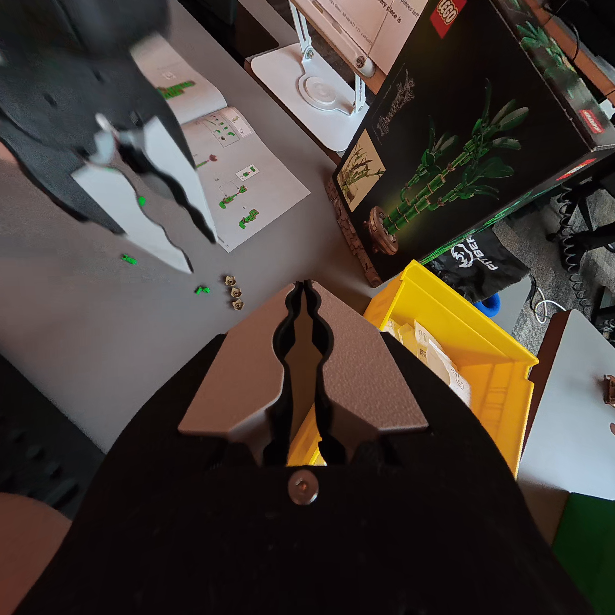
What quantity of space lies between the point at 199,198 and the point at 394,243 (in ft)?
0.785

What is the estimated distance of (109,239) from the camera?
12.03 inches

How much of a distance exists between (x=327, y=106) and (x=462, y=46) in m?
0.320

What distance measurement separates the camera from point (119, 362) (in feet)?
0.903

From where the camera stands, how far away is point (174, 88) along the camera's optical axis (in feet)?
1.259

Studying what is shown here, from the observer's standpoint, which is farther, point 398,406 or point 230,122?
point 230,122

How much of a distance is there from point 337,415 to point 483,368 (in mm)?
402

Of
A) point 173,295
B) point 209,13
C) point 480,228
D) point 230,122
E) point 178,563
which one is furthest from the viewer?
point 209,13

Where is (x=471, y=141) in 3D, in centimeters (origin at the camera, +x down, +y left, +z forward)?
(-14.7, -14.6, 22.8)

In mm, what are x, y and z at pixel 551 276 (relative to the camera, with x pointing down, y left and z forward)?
(-212, -1657, 1751)

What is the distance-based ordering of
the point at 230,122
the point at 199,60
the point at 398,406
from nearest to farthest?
the point at 398,406, the point at 230,122, the point at 199,60

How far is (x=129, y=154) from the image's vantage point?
7.67 inches

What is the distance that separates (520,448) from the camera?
0.915ft

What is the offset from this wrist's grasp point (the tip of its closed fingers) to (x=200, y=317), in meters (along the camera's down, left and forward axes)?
(0.026, 0.129, 0.161)

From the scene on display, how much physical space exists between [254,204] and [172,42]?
30.9 cm

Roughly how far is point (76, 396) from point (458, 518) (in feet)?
1.100

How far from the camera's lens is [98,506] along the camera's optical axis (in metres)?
0.051

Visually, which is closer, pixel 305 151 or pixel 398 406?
pixel 398 406

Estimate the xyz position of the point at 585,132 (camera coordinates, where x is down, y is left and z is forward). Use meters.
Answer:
(-0.117, -0.185, 0.172)

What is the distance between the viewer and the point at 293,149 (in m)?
0.434

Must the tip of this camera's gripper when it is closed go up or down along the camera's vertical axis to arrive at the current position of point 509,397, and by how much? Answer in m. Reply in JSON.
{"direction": "down", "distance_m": 0.126}

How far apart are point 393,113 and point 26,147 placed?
31.2 centimetres

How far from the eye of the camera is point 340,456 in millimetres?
272

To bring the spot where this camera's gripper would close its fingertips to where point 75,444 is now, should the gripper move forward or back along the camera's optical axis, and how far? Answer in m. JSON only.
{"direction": "forward", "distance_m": 0.082}

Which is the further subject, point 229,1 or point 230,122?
point 229,1

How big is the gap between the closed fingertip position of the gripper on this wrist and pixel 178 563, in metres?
0.126

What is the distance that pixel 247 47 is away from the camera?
18.36 inches
